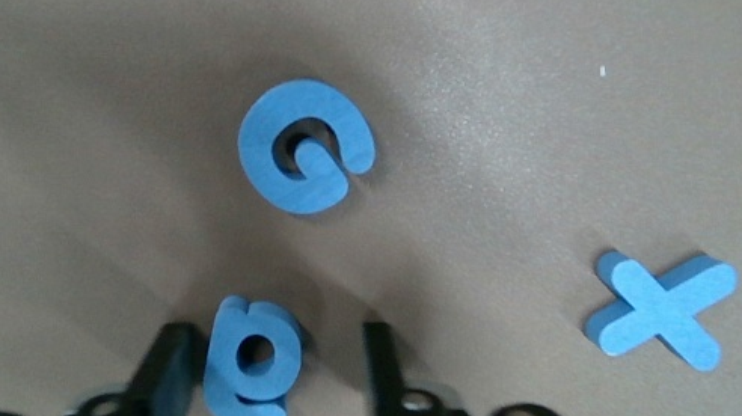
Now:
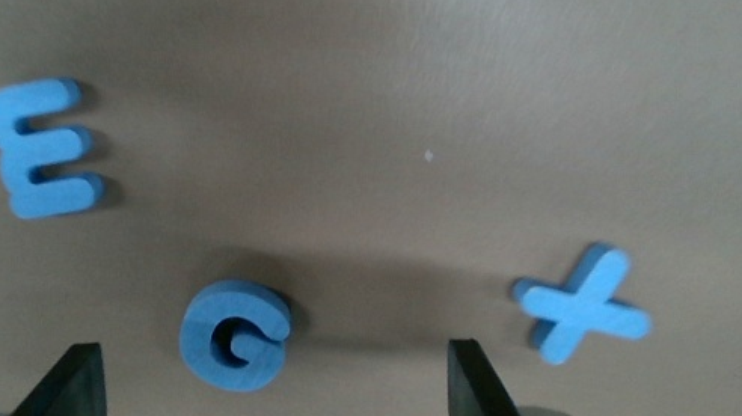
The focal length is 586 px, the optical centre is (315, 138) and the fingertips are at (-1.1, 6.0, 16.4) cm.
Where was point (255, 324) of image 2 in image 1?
[336, 141]
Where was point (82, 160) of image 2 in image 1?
out of view
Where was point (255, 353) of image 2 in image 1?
[320, 172]
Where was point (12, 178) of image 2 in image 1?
out of view
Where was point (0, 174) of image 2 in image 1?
out of view
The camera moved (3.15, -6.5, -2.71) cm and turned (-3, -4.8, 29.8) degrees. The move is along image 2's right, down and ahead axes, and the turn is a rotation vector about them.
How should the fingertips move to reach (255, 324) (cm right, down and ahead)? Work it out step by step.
Match in image 1: (336, 141)
Lens distortion: small
With the camera's turn undone = (336, 141) rotated by (3, 4.8, -29.8) degrees = (374, 88)
Parallax in y = 88 − 324 = -236 px
Pixels from centre = 88 − 138 = -50 px
Depth = (focal length × move down − pixels from centre × move ahead) / parallax = (586 × (-6.5) − (-50) × (-2.71)) / (-236) = (-3809 − 135.5) / (-236) = -3944.5 / (-236) = 16.7 cm
Right of the camera = (x − centre x) × depth / focal length = (255 − 315) × 16.7 / 586 = -1.7 cm
Down from the camera = (y − centre y) × depth / focal length = (324 − 138) × 16.7 / 586 = 5.3 cm
From the fingertips = (right, down, depth) − fingertips = (-1.7, 5.3, 16.7) − (-1.1, 6.0, 16.4) = (-0.6, -0.7, 0.3) cm
Between the fingers? yes
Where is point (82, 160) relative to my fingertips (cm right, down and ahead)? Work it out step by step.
Match in image 1: out of view, so can't triangulate
Depth ≈ 16.4 cm
Right of the camera = (x − centre x) × depth / focal length = (82 − 315) × 16.4 / 586 = -6.5 cm
Down from the camera = (y − centre y) × depth / focal length = (160 − 138) × 16.4 / 586 = 0.6 cm
From the fingertips = (right, down, depth) − fingertips = (-6.5, 0.6, 16.4) − (-1.1, 6.0, 16.4) = (-5.4, -5.4, 0.0) cm
Between the fingers? no
